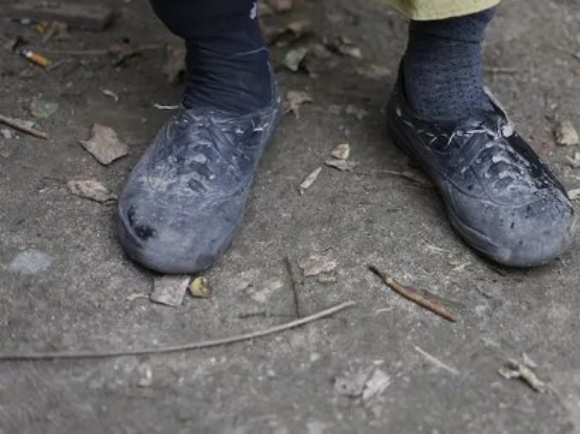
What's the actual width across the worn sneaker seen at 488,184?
0.3 feet
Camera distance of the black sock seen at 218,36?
4.7 feet
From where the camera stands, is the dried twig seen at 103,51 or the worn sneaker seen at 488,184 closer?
The worn sneaker
